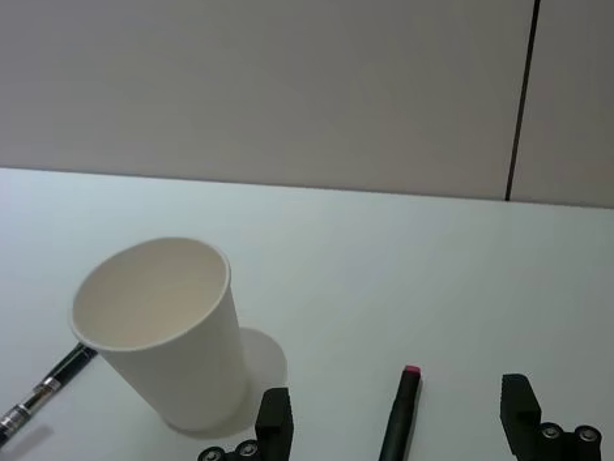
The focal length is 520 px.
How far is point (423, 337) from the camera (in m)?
0.402
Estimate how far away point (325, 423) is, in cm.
35.3
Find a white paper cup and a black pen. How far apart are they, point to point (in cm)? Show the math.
White paper cup: at (153, 310), depth ≈ 33.9 cm
Black pen: at (16, 418), depth ≈ 34.9 cm
Gap in the image plane ≈ 12.5 cm
Depth gap = 34.9 - 33.9 = 1.0 cm
Distance = √(gap in the image plane² + depth gap²) = √(12.5² + 1.0²) = 12.5 cm
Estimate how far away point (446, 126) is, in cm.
46.8
